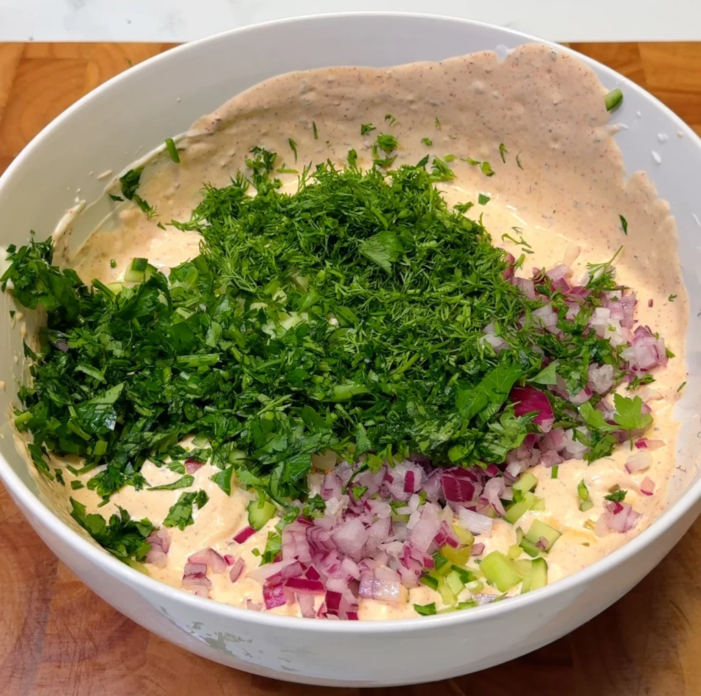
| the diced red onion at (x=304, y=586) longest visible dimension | 1.2 cm |
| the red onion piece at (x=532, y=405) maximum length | 1.7 cm |
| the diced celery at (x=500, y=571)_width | 1.0 cm |
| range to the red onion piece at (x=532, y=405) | 34.5 cm |
